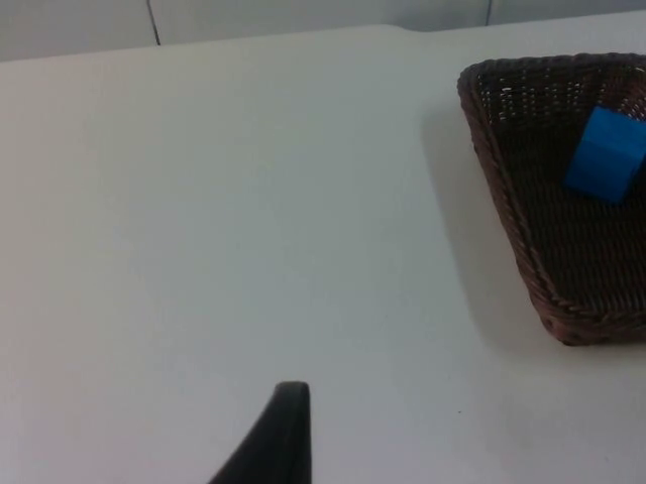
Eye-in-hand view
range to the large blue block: 497mm
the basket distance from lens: 437mm
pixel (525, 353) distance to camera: 452mm
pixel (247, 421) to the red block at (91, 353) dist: not in frame
